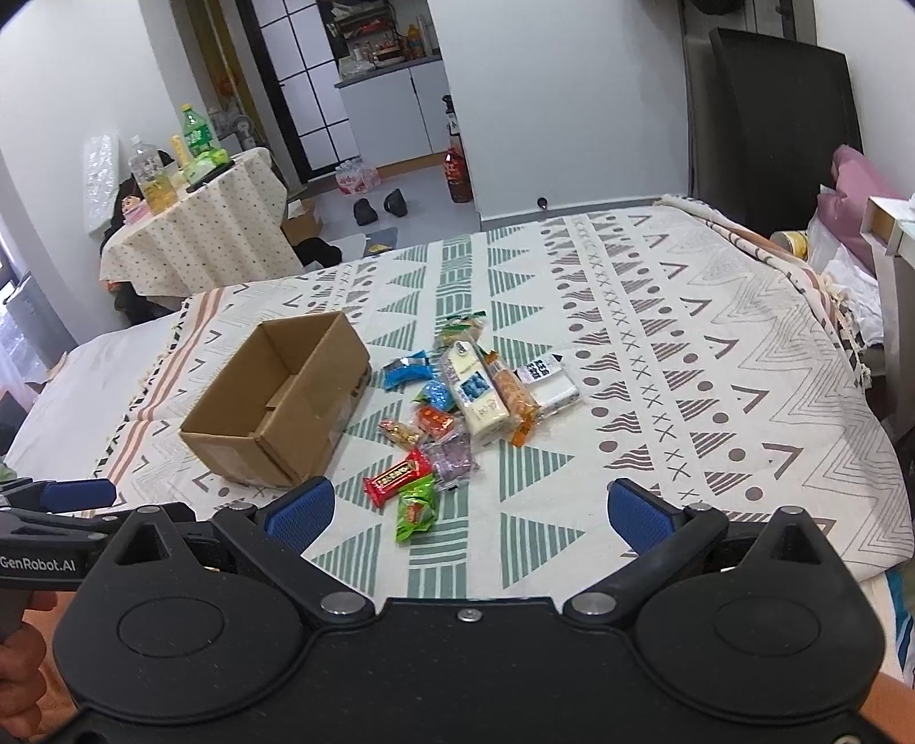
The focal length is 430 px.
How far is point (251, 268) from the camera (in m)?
1.006
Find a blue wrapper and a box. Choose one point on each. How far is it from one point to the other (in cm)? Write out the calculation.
Blue wrapper: pixel (411, 368), depth ~ 51.7 cm
Box: pixel (271, 419), depth ~ 36.6 cm
Offset across the image ~ 12.4 cm
Depth offset = 51.7 - 36.6 = 15.1 cm
Straight-line distance = sqrt(offset across the image**2 + depth offset**2) = sqrt(12.4**2 + 15.1**2) = 19.5 cm
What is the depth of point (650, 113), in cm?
133.1
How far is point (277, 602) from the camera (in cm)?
5.3
